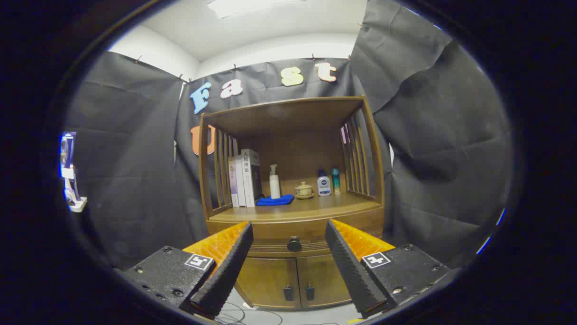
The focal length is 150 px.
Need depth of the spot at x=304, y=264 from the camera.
I'd say 0.345 meters.

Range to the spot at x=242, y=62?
Looks like 1.473 meters.

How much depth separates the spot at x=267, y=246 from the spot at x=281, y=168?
It's 0.388 meters farther away.

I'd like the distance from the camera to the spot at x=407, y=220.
Roughly 0.669 meters from the viewpoint.

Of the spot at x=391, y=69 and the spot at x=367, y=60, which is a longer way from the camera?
That would be the spot at x=367, y=60.

